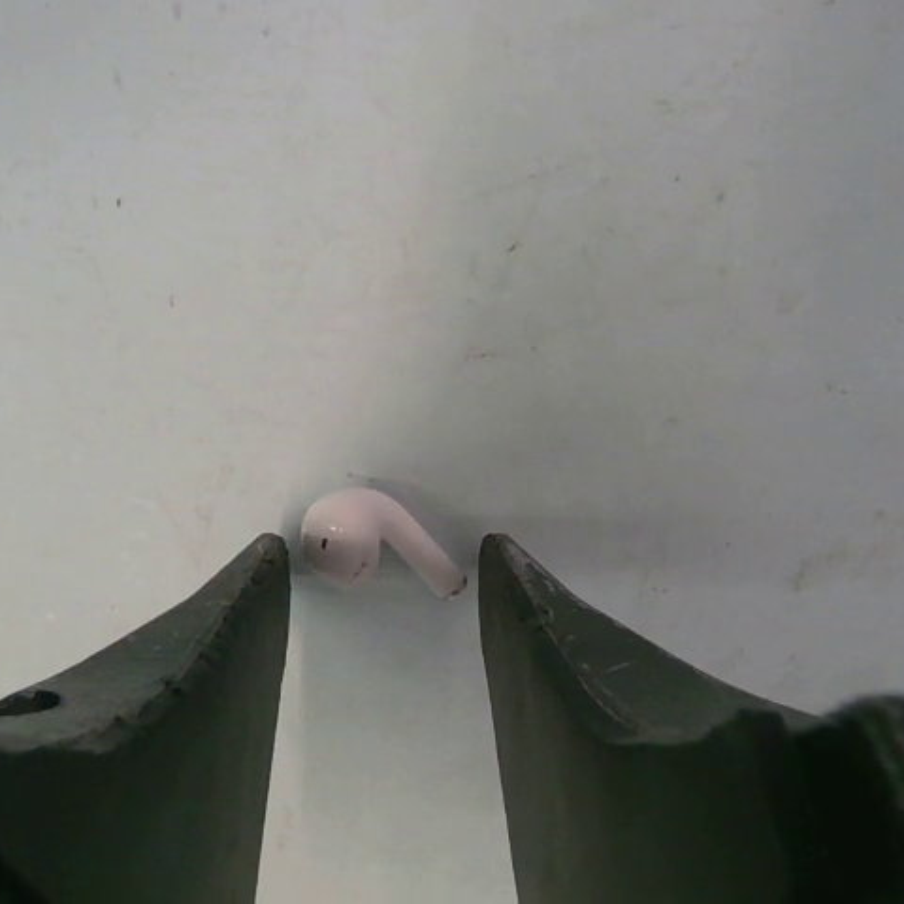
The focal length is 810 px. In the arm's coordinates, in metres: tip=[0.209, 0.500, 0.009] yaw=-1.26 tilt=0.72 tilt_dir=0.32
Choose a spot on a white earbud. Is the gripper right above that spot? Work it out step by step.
White earbud: at (356, 516)
Spot straight below the gripper: (379, 550)
Error right in the picture ≈ -0.004 m
Error up in the picture ≈ 0.007 m
Picture right, in the arm's axes = (cos(yaw), sin(yaw)) = (cos(-1.26), sin(-1.26)) = (0.306, -0.952)
Picture up, in the arm's axes = (-sin(yaw), cos(yaw)) = (0.952, 0.306)
Move = error right * picture right + error up * picture up = -0.004 * (0.306, -0.952) + 0.007 * (0.952, 0.306) = (0.005, 0.006) m
Goal = tip + move = (0.209, 0.500) + (0.005, 0.006) = (0.214, 0.506) m
Distance to move = sqrt(0.005^2 + 0.006^2) = 0.008 m
Lined up (within 0.02 m)? 0.008 < 0.02, so yes
